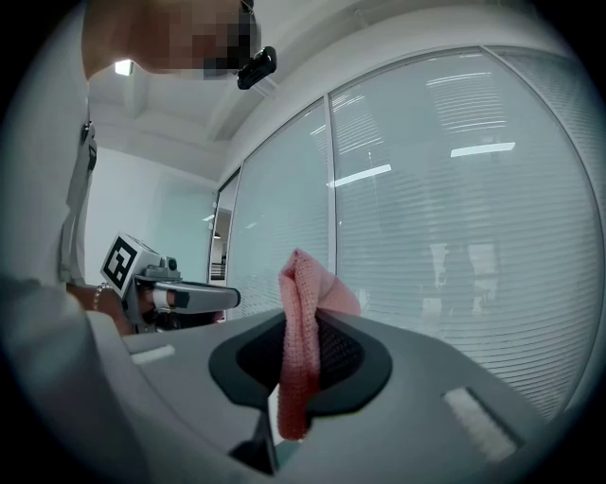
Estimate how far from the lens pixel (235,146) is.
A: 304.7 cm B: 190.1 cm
B
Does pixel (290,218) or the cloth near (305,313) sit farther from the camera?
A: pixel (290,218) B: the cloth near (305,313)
A
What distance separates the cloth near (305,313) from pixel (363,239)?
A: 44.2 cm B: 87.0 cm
A
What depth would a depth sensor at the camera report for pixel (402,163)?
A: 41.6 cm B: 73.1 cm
A
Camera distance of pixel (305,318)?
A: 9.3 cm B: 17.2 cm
A
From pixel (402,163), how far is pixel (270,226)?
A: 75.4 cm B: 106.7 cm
A
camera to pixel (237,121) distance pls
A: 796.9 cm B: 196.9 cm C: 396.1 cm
B
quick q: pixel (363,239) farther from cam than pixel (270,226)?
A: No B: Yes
A
